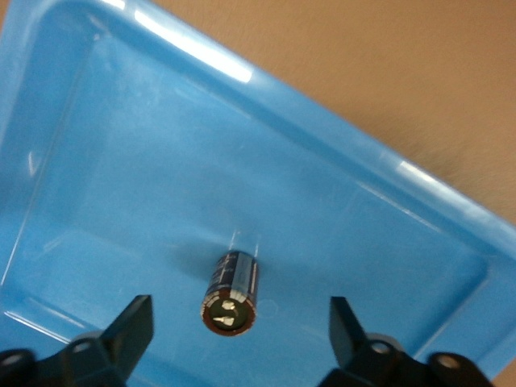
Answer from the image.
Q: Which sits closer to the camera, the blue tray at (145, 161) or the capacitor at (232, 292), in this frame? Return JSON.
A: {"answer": "capacitor"}
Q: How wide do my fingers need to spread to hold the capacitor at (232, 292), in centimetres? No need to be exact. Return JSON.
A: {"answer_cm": 3}
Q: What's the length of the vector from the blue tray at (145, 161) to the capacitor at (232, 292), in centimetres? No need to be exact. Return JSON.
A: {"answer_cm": 10}
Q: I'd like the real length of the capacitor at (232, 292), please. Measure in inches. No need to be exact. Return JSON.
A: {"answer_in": 2}
